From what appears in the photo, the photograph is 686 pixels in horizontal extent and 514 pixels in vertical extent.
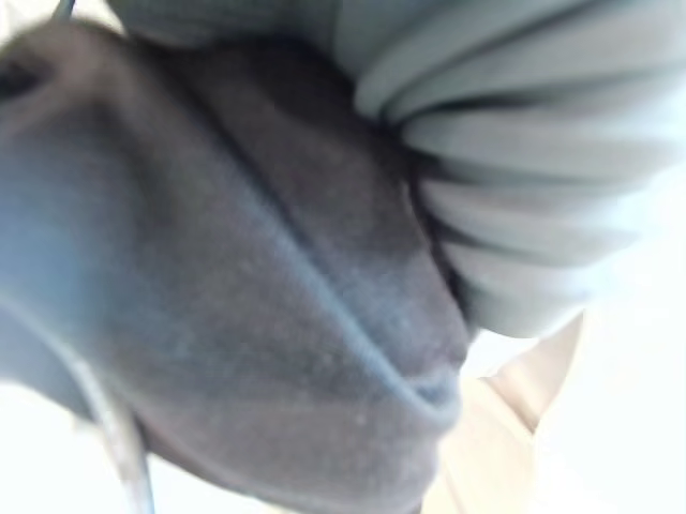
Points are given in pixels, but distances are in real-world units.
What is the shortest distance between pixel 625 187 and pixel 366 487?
0.289 feet

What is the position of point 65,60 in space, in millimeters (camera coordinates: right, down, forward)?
(-71, -51, 79)

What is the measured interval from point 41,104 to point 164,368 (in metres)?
0.067

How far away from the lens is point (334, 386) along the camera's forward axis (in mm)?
69

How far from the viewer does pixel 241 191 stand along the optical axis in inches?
2.57

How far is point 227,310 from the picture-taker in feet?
0.218

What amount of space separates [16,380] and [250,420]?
0.193 feet

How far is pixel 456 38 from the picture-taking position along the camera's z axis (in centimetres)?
4.7

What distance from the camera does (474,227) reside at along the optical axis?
0.222 ft

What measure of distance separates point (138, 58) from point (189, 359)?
0.067m

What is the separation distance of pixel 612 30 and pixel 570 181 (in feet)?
0.110

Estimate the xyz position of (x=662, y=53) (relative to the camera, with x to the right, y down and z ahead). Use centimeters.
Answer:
(4.1, -2.8, 4.2)

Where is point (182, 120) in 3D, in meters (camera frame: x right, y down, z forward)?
(-0.035, -0.030, 0.067)

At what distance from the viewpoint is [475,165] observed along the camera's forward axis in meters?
0.061

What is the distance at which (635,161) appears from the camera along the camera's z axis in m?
0.066

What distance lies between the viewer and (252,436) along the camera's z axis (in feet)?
0.230

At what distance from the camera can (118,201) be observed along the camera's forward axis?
6.8 cm

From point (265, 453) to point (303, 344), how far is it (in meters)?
0.026
